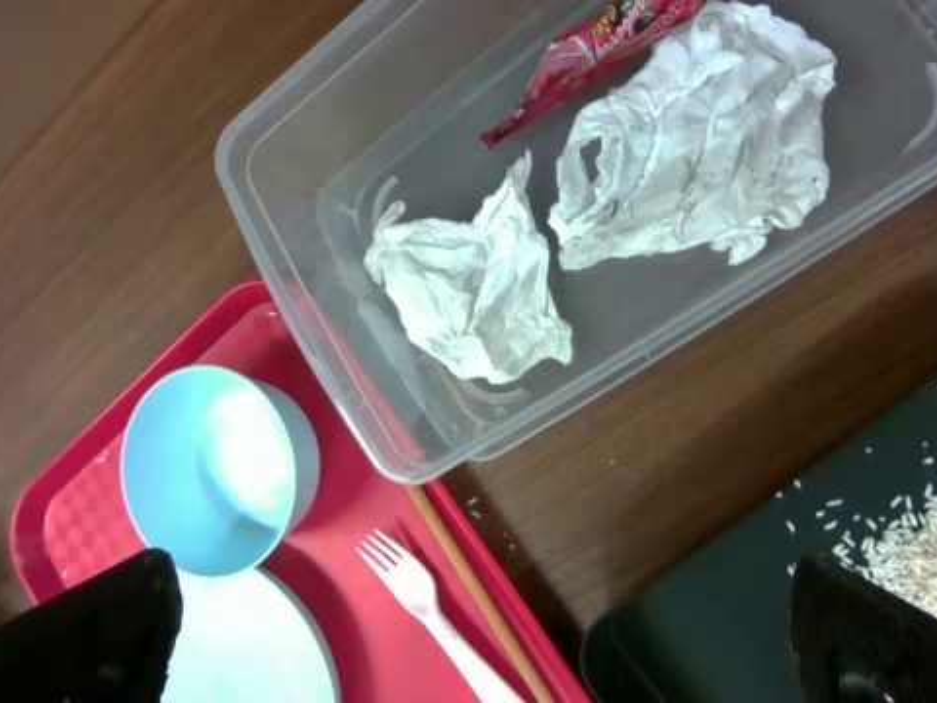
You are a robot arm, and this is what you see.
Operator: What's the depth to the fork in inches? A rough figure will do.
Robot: 14
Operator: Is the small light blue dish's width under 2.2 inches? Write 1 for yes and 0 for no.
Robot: 0
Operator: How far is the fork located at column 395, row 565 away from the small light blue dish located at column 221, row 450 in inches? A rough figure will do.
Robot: 5
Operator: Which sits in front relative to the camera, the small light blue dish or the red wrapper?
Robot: red wrapper
